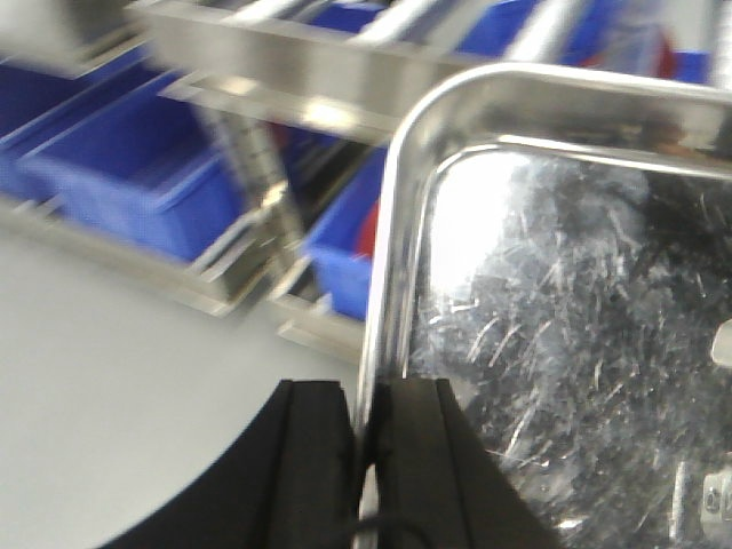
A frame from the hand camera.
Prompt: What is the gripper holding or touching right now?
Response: Its black fingers are at the raised rim of a shiny, scratched metal tray.

Prompt: What's the 3D distance the steel tray at (549, 287) to the point at (562, 180) in centimeters? Reply in plain English.
Response: About 3.6 cm apart.

Prompt: Can you estimate how far the point at (501, 504) is from the point at (111, 219) in centimeters? Reply in plain English.
Response: Best guess: 130.5 cm.

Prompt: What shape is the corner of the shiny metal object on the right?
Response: The corner is rounded, with a smooth raised rim curving around it.

Prompt: Range to the point at (562, 180) in centimeters? Reply in plain English.
Response: 18.1 cm or so.

Prompt: Compute the depth of the steel tray at (549, 287) in camera coordinates. (in centimeters) Reply in plain English.
Response: Looks like 17.1 cm.

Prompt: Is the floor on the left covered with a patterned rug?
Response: No, it's plain and grey.

